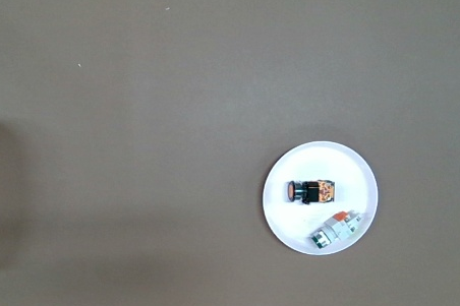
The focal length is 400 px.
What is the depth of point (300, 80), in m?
0.632
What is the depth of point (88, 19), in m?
0.628
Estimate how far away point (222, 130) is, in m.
0.643
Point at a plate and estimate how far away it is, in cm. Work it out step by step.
Location: (314, 161)
Endpoints: (263, 198), (378, 198)
Apparent size = 378 - 263 = 115 px
True size: about 18.7 cm
Distance from the camera = focal length * true size / apparent size = 400 * 18.7 / 115 = 65.0 cm
